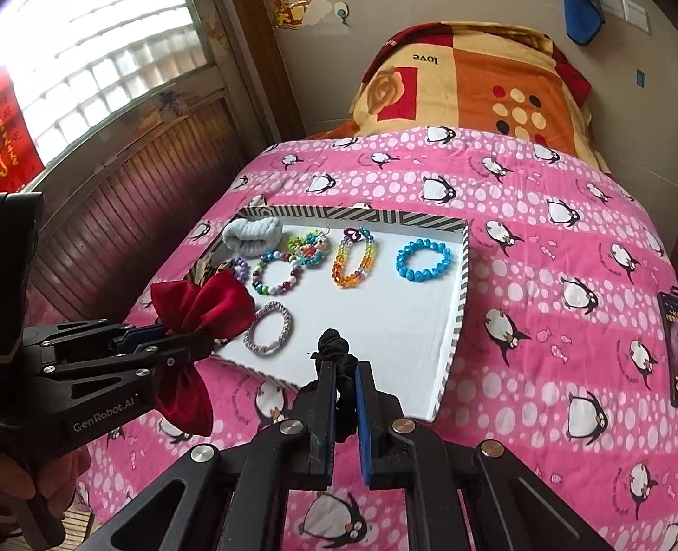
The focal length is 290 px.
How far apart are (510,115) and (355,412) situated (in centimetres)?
58.0

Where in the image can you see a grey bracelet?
(269,328)

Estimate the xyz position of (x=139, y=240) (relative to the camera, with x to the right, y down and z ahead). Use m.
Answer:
(-0.425, -0.084, 0.503)

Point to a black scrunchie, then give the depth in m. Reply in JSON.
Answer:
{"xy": [334, 342], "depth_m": 0.128}

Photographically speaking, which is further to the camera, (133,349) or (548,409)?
(548,409)

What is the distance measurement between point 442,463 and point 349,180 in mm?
449

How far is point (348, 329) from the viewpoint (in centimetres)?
28.0

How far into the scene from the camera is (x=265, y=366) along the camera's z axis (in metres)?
0.270

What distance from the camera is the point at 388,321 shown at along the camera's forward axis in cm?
27.7

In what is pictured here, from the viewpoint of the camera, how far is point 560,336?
0.220 m

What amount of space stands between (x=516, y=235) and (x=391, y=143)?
28.4 cm

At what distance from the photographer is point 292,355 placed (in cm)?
27.4

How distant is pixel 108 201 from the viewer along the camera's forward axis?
411mm

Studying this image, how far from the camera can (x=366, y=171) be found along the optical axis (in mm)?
458

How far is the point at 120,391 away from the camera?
0.084 metres

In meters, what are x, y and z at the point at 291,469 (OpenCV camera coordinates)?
(-0.013, 0.051, 0.062)

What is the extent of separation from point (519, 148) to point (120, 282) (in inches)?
31.40

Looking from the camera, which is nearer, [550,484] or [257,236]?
[550,484]

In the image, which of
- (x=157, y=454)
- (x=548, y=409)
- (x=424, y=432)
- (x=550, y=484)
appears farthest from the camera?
(x=157, y=454)
